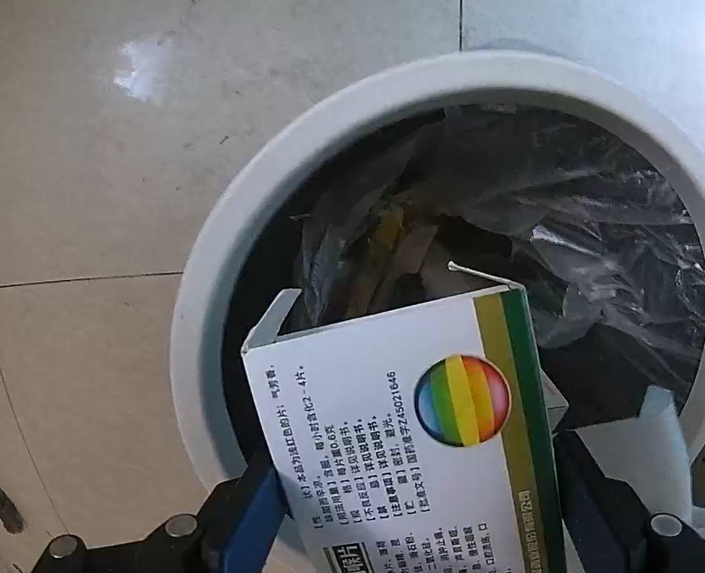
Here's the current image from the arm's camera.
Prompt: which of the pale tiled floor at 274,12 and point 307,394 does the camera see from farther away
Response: The pale tiled floor at 274,12

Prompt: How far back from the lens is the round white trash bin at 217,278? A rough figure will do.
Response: 0.13 meters

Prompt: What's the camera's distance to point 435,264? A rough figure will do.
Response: 0.22 meters

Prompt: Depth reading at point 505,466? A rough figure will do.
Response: 0.09 meters

